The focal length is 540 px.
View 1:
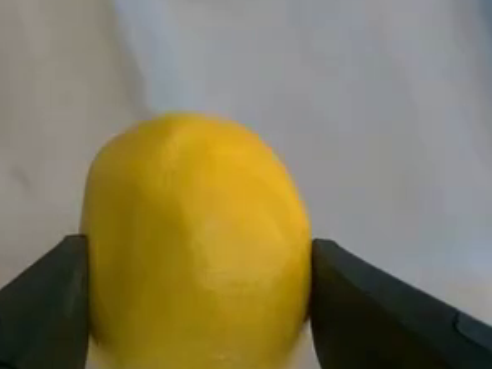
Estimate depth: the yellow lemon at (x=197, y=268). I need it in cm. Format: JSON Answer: {"estimate_cm": 9.1}
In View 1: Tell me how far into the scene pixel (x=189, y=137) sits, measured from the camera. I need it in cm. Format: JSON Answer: {"estimate_cm": 10.3}
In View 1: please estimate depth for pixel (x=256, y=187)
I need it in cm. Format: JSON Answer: {"estimate_cm": 10.1}
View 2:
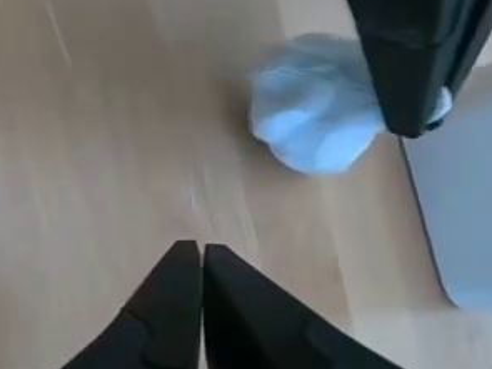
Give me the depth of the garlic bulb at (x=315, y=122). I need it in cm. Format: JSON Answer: {"estimate_cm": 20.8}
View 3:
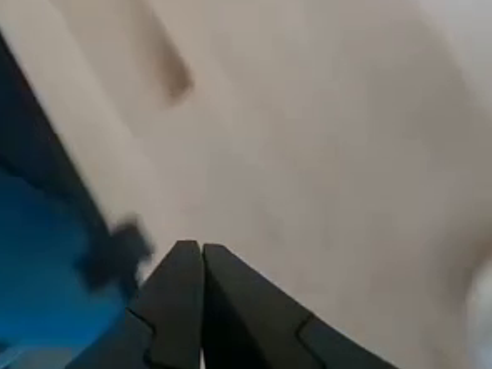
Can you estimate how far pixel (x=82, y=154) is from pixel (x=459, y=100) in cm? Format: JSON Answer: {"estimate_cm": 18.4}
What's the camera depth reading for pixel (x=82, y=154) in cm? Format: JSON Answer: {"estimate_cm": 28.9}
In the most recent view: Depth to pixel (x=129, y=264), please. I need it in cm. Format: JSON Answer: {"estimate_cm": 28.6}
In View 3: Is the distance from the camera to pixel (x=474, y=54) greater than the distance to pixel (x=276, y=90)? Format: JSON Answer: {"estimate": false}
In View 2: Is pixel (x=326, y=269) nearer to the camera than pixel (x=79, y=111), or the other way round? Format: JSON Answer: {"estimate": "pixel (x=79, y=111)"}
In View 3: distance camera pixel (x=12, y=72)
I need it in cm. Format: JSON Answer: {"estimate_cm": 29.8}
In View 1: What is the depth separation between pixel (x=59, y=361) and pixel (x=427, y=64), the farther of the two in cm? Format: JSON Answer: {"estimate_cm": 22.6}
